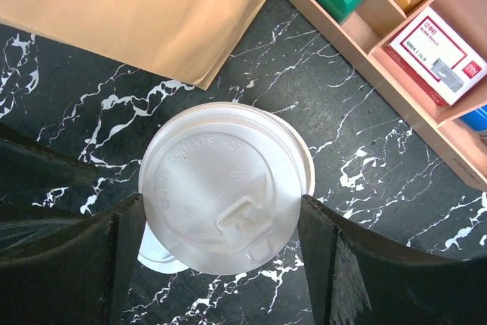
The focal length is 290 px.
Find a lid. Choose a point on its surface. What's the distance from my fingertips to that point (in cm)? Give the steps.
Where the fingertips would meet: at (220, 200), depth ≈ 14.9 cm
Lid: at (224, 183), depth ≈ 14.3 cm
Ahead = object depth - fingertip depth = 14.3 - 14.9 = -0.6 cm
Right of the fingertips ≈ 0.2 cm
Down from the fingertips ≈ -0.9 cm
Total distance = √(ahead² + right² + down²) = √((-0.6)² + 0.2² + (-0.9)²) = 1.1 cm
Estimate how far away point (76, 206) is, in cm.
33.3
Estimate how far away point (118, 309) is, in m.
0.112
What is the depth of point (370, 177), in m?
0.285
